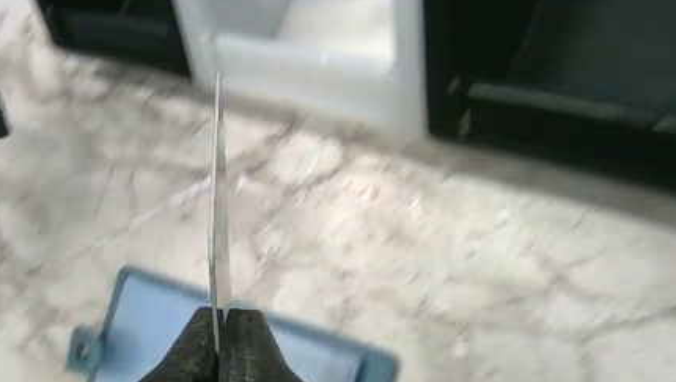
> Work out how far the spot at (521,340) is from the camera's viewpoint. (Unit: inches) Leave out the unit.
10.0
> Distance of the spot at (472,44) from camera < 4.3 in?
no
> Farther one, the spot at (381,121) or the spot at (189,57)?
spot at (189,57)
> What's the camera's distance to the spot at (371,189) (inches)? Leave out the unit.
11.8
> For the spot at (65,222) and the spot at (560,183), which is farther from the camera?
spot at (65,222)
> What is the direct line distance between the spot at (65,222) and the spot at (521,340) (inches)? Leave out the unit.
10.4
